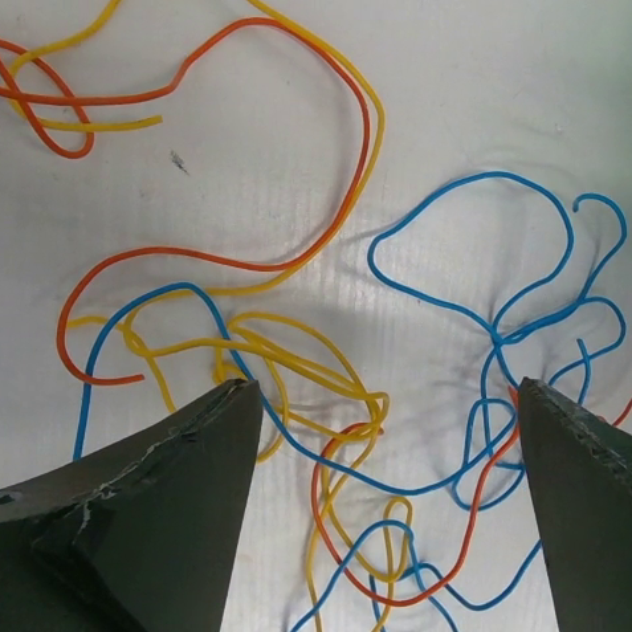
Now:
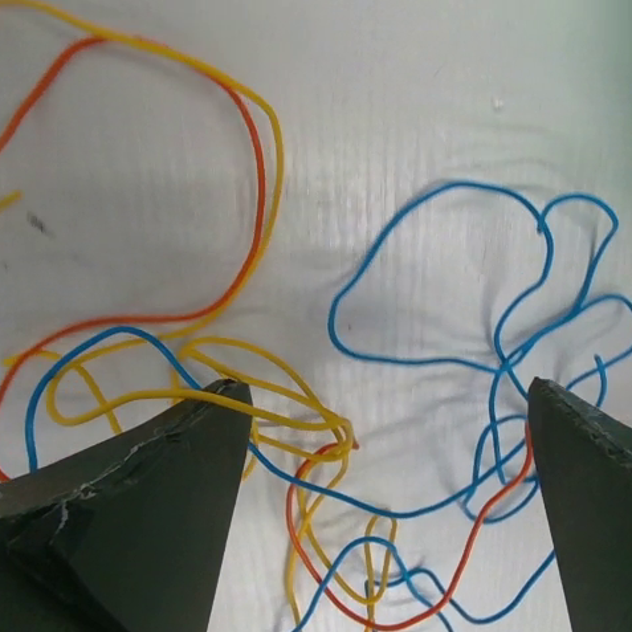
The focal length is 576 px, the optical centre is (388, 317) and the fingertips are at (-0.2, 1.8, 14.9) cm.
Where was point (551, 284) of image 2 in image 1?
[557, 282]
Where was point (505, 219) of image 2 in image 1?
[530, 217]
